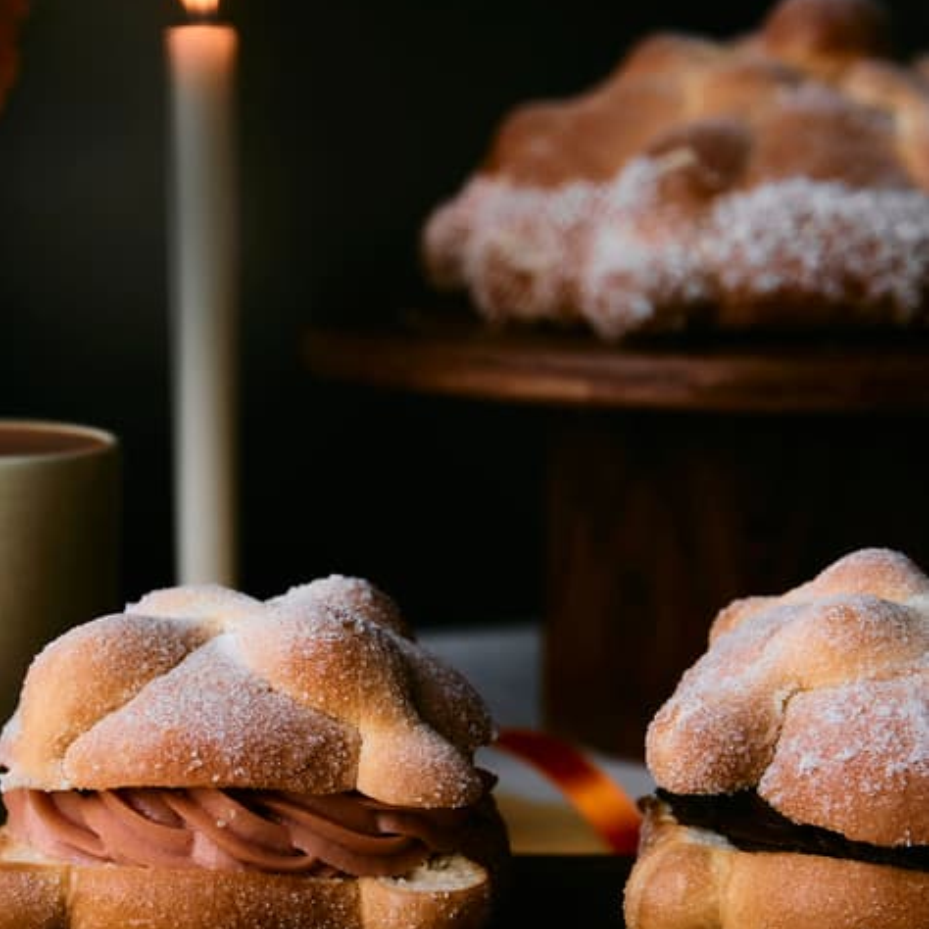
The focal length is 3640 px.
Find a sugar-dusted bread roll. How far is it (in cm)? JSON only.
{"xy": [238, 796], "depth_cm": 71.6}
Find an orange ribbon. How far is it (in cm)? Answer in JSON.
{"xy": [579, 784], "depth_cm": 89.0}
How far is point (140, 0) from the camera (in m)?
1.163
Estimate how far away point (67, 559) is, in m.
0.833
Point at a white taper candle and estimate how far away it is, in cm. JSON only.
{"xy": [202, 271], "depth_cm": 82.7}
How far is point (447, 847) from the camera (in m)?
0.731
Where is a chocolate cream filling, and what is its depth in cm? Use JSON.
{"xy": [240, 831], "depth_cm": 71.3}
